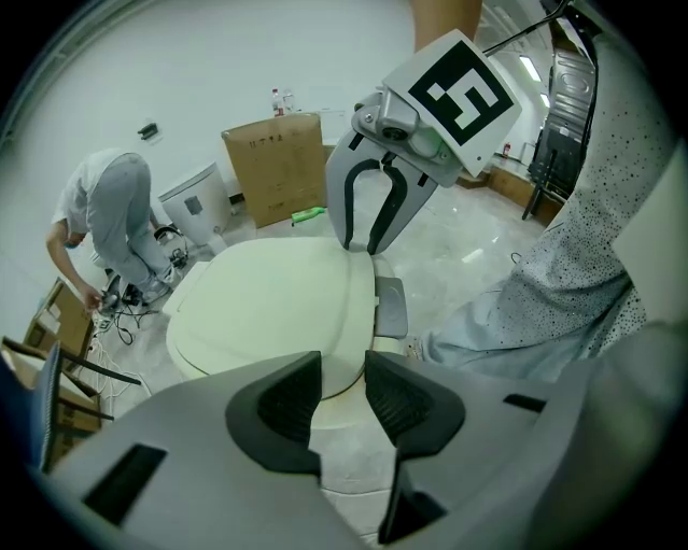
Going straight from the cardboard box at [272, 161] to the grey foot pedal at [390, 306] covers 109.8 cm.
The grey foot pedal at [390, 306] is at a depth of 14.3 cm.
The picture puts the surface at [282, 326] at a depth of 13.4 cm.
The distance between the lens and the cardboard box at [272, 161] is 83.0 cm.
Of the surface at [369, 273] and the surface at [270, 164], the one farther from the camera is the surface at [270, 164].
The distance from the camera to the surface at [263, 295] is 15.0 cm.
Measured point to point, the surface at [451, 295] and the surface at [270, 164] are 120.3 cm apart.
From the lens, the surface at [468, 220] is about 102.5 cm away.
